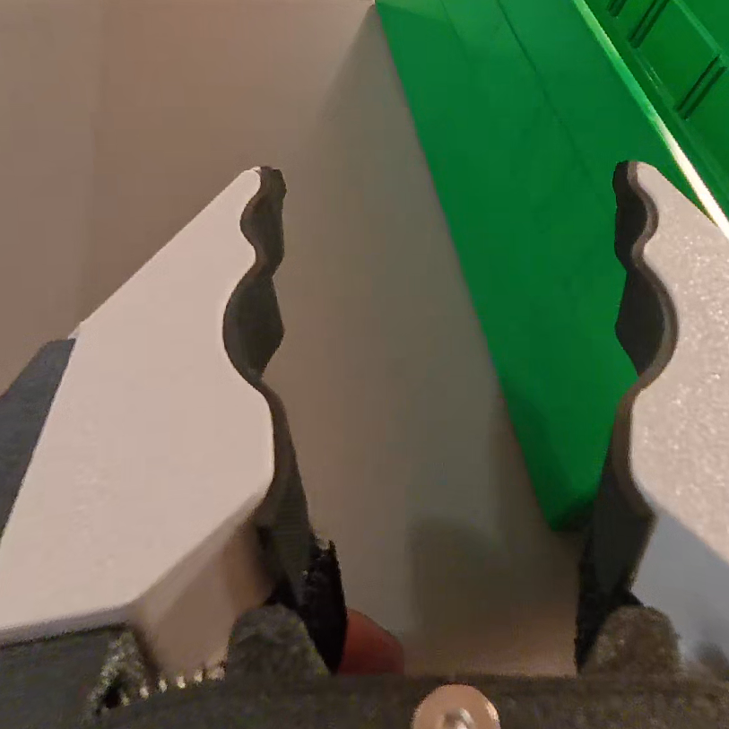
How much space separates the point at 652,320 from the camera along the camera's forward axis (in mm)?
95

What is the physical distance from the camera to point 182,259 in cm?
10.7

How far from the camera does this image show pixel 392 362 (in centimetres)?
21.6

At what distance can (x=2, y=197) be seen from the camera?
0.209 meters

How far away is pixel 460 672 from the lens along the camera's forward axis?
17.8 cm

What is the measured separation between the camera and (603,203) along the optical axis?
15.7cm

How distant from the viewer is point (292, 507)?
0.266 feet
